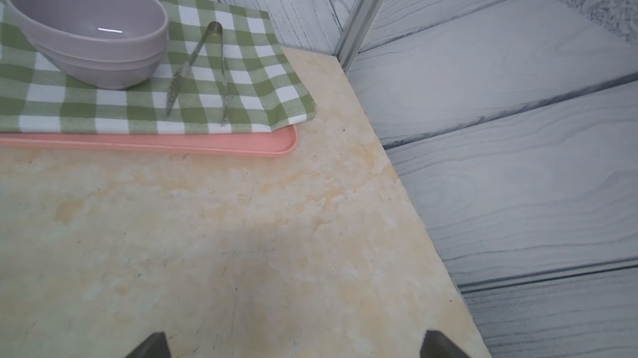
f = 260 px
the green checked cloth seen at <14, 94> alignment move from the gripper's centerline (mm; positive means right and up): -237, +55
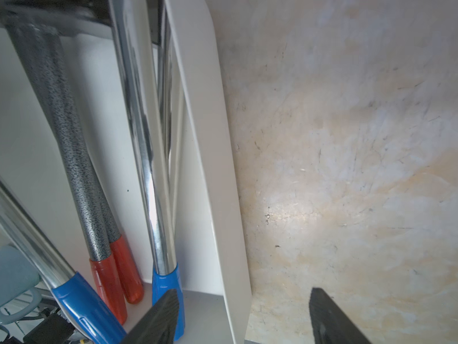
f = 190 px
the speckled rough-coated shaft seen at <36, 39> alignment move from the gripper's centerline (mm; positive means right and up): -178, +114
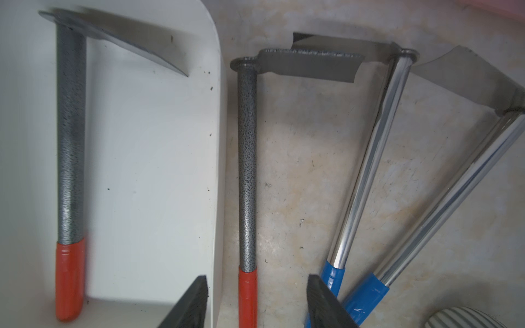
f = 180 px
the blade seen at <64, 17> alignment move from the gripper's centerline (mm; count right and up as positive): -185, +132
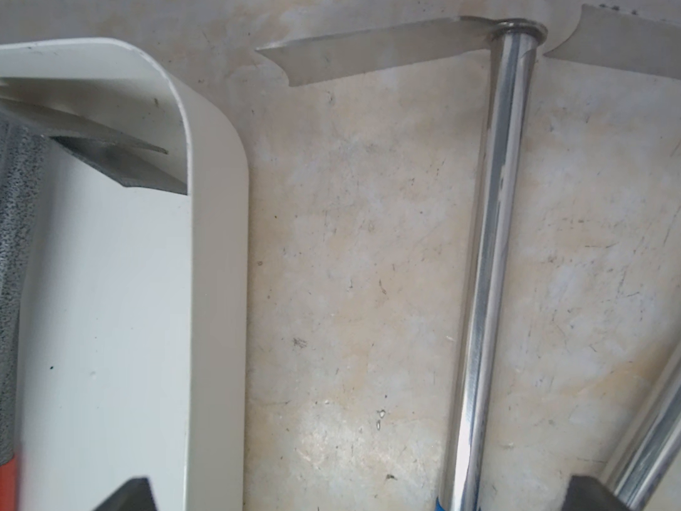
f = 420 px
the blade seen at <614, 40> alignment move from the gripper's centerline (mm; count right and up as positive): +127, +76
